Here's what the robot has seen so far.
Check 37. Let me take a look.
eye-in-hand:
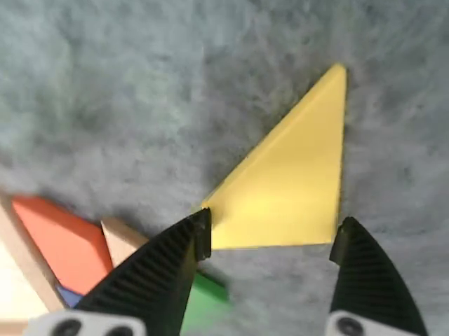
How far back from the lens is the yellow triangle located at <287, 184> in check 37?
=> 4.3 inches
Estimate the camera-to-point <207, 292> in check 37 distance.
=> 5.8 inches
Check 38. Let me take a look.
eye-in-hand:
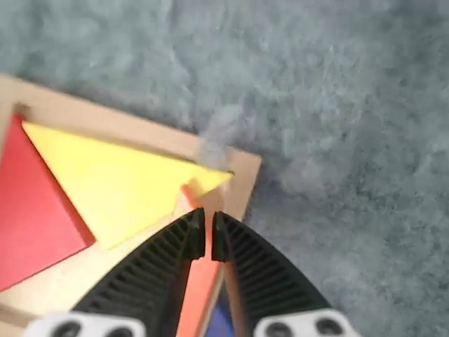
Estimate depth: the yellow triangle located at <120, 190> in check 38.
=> 5.7 inches
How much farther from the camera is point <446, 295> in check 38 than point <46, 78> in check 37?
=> 2.1 inches
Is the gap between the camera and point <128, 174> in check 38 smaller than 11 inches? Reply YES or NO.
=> YES
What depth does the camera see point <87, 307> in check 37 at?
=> 3.1 inches
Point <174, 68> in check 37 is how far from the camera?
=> 3.8 inches
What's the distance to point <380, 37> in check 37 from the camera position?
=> 3.6 inches
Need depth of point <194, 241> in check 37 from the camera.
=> 4.3 inches
